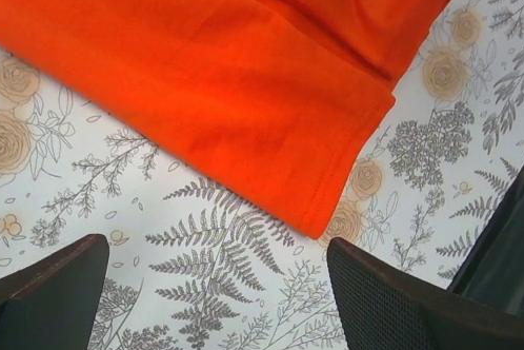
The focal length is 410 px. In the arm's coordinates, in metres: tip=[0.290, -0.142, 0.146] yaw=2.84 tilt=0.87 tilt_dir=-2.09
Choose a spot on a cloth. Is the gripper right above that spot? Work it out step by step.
Cloth: at (255, 55)
Spot straight below the gripper: (168, 217)
Offset right in the image: about 0.056 m
Offset up in the image: about 0.107 m
Image right, in the arm's axes = (cos(yaw), sin(yaw)) = (cos(2.84), sin(2.84)) = (-0.955, 0.297)
Image up, in the arm's axes = (-sin(yaw), cos(yaw)) = (-0.297, -0.955)
Move = offset right * image right + offset up * image up = 0.056 * (-0.955, 0.297) + 0.107 * (-0.297, -0.955) = (-0.085, -0.086) m
Target = tip + move = (0.290, -0.142) + (-0.085, -0.086) = (0.205, -0.228) m
Length of the move = sqrt((-0.085)^2 + (-0.086)^2) = 0.121 m
Lined up (within 0.02 m)? 0.121 >= 0.02, so no
